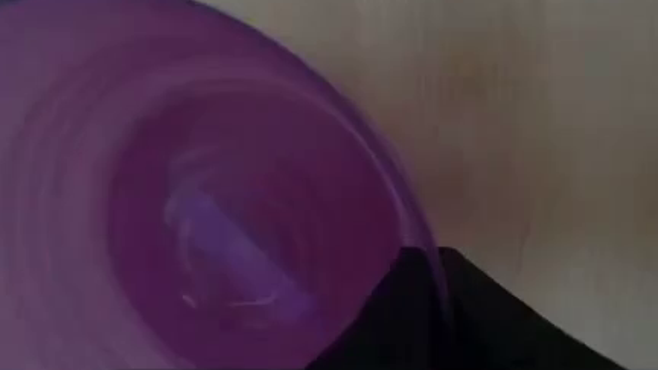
what depth is the point at column 578, row 337 at
Measure in centimeters.
11.9 centimetres
What is the depth value of the point at column 632, row 113? Measure in centimeters.
10.6 centimetres
Tell me how far into the scene the point at column 172, row 244 sits, measured from the camera. Measure in centimeters.
14.0 centimetres
How much distance separates the camera from the point at column 584, row 58? Measure in centimeters.
10.7 centimetres
From the camera, how far is the point at column 210, row 169? Measure in centimeters.
13.3 centimetres
The point at column 210, row 169 from the point at column 440, row 216, distance? Measure in centimeters.
6.1 centimetres
Could you work out the distance between the point at column 434, row 49 and the point at column 578, row 337? Measure in centimeters.
8.2 centimetres
Could you tell me how far apart the point at column 584, row 58 and the point at column 632, row 113 really are? Measure in centimeters.
1.7 centimetres
